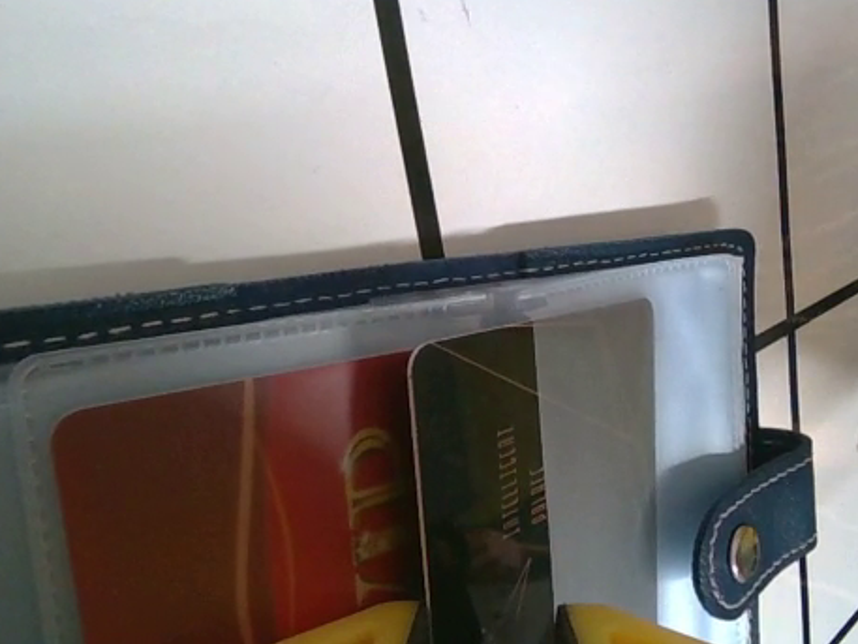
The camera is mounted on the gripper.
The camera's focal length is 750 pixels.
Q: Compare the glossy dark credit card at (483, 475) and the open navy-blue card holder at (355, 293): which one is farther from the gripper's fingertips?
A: the open navy-blue card holder
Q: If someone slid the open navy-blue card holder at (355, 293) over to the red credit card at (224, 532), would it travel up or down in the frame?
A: down
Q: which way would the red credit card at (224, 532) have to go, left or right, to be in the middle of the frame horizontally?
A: right
